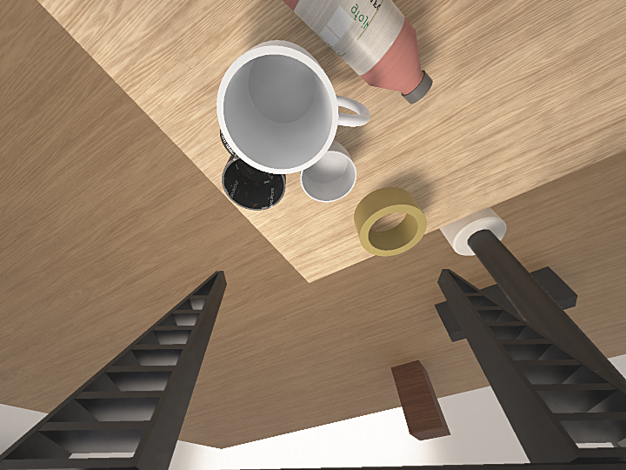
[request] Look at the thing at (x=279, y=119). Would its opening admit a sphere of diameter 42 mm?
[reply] yep
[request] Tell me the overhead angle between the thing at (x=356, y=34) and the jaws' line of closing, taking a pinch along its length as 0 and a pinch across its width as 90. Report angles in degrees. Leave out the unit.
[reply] 37
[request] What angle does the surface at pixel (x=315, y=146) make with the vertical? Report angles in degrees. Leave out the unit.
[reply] 0
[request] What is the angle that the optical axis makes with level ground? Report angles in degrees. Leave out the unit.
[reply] 49
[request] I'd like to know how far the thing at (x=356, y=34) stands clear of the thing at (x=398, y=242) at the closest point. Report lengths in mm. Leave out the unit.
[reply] 125
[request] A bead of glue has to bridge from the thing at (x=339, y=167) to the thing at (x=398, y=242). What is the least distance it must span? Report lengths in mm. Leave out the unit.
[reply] 54
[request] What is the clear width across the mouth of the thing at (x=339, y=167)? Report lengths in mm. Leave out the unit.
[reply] 67
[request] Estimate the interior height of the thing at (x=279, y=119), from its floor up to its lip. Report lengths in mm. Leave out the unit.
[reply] 113
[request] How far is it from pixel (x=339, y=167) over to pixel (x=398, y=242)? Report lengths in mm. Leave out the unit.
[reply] 161
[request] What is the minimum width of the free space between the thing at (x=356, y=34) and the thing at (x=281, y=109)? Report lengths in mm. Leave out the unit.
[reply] 16
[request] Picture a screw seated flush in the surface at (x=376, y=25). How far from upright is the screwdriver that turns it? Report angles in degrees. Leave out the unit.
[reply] 11
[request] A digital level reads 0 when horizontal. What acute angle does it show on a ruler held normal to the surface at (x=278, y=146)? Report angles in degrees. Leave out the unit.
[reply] 2
